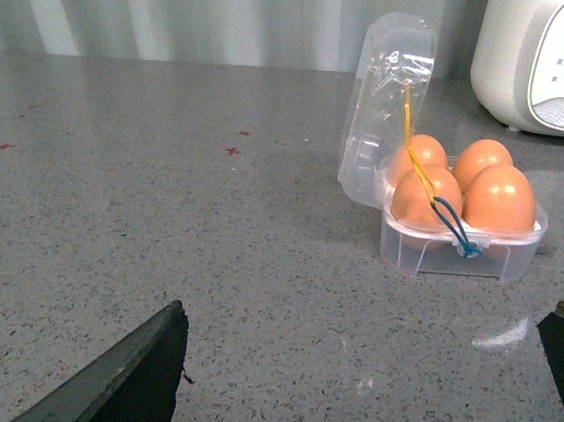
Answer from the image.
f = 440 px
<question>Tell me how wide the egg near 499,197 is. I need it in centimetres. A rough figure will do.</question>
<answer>~4 centimetres</answer>
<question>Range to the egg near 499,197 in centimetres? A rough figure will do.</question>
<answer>~25 centimetres</answer>
